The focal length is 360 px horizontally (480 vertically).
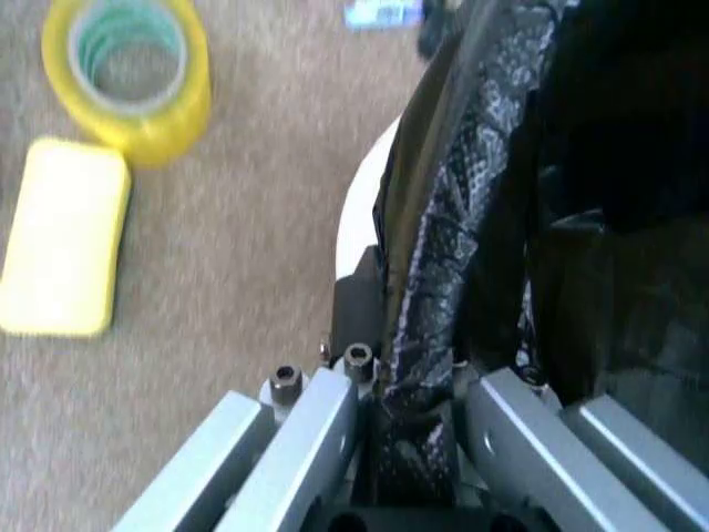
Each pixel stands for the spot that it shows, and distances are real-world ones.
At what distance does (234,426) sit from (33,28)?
39.1cm

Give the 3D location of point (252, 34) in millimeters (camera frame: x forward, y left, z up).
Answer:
(365, 100, 181)

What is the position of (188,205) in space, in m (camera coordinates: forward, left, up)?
(0.325, 0.147, 0.044)

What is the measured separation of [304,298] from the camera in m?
0.341

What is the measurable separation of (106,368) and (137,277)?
59 millimetres

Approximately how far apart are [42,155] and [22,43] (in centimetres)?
10.1

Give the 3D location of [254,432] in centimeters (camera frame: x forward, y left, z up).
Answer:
(7.8, 2.1, -2.6)

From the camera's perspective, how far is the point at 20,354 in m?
0.271

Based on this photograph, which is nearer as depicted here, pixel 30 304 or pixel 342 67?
pixel 30 304

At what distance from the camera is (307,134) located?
368mm

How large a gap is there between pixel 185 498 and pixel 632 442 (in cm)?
8.4

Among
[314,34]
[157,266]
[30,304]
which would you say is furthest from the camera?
[314,34]

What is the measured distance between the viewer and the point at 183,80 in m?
0.301

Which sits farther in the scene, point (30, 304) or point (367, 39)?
point (367, 39)

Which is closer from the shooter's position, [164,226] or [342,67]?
[164,226]

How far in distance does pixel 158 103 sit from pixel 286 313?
0.558ft

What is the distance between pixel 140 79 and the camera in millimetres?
324

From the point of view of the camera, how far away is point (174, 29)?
305 millimetres

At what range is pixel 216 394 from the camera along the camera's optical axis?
0.999ft

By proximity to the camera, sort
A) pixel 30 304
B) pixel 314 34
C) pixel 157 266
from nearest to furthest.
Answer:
pixel 30 304
pixel 157 266
pixel 314 34

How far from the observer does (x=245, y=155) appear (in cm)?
34.7

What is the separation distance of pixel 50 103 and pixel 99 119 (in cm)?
6.8

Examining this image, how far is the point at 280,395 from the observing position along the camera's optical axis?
91 mm
